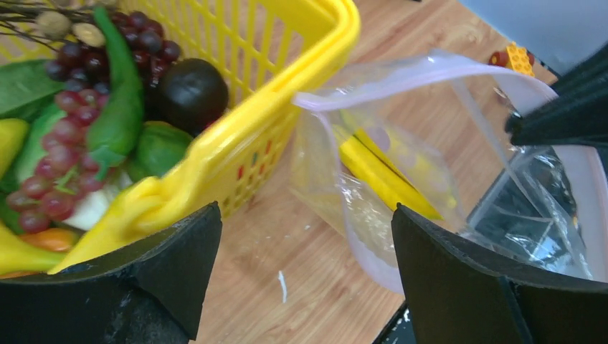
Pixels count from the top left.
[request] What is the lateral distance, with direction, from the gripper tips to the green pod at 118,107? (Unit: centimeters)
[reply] Left 14 centimetres
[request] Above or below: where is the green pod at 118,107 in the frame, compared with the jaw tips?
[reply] Above
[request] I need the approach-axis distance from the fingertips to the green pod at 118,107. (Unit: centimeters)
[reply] ~11 centimetres
